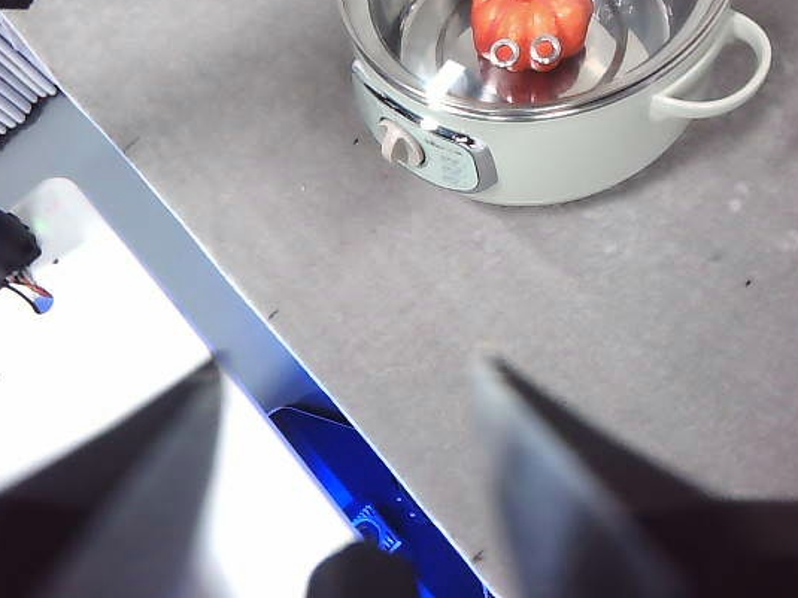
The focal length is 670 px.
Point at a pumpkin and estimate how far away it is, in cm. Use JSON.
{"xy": [530, 8], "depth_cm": 43.5}
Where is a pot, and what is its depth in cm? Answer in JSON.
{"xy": [566, 158], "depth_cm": 41.1}
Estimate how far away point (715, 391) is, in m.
0.424
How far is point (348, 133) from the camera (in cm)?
56.0
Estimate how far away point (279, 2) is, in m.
0.630
